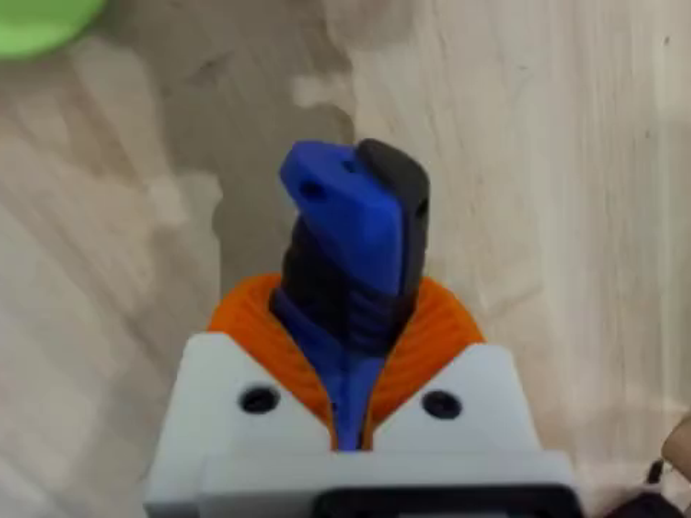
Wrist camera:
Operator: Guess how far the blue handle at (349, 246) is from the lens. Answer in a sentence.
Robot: It's roughly 15.2 cm from the lens.
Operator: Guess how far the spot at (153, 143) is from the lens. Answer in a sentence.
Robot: It's roughly 23.5 cm from the lens.
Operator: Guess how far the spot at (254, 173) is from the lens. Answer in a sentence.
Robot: It's roughly 25.6 cm from the lens.
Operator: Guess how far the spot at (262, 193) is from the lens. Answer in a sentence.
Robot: It's roughly 26.2 cm from the lens.
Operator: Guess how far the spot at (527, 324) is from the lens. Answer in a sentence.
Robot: It's roughly 36.6 cm from the lens.
